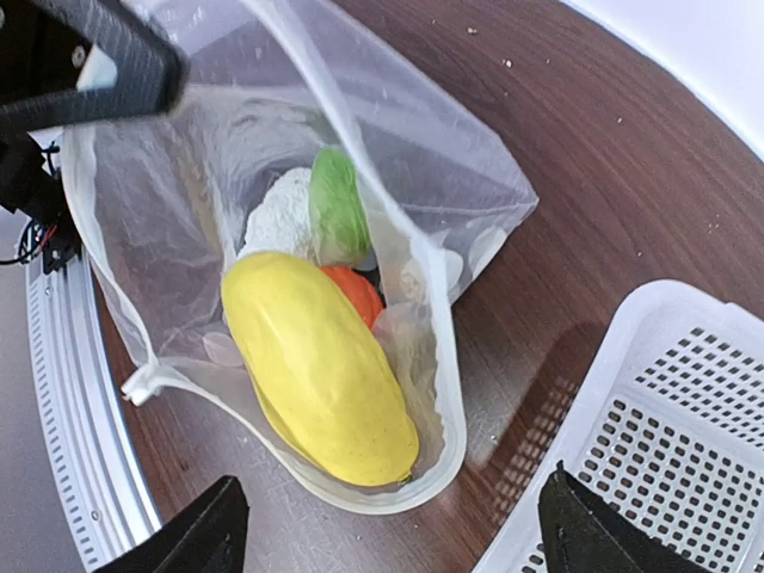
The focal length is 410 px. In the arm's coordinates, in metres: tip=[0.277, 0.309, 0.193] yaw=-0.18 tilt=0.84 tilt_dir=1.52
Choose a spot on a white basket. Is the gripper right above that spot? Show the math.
White basket: at (670, 453)
Spot straight below the gripper: (431, 470)
Offset right in the picture ≈ 0.176 m
Offset up in the picture ≈ -0.009 m, ignoring height (the point only appears above the landing spot because of the viewpoint)
Picture right, in the arm's axes = (cos(yaw), sin(yaw)) = (cos(-0.18), sin(-0.18)) = (0.984, -0.179)
Picture up, in the arm's axes = (-sin(yaw), cos(yaw)) = (0.179, 0.984)
Move = offset right × picture right + offset up × picture up = 0.176 × (0.984, -0.179) + (-0.009) × (0.179, 0.984) = (0.172, -0.040) m
Target = tip + move = (0.277, 0.309) + (0.172, -0.040) = (0.449, 0.269) m
Length of the move = √(0.172² + (-0.040)²) = 0.177 m
Lined up (within 0.02 m)? 0.177 ≥ 0.02, so no
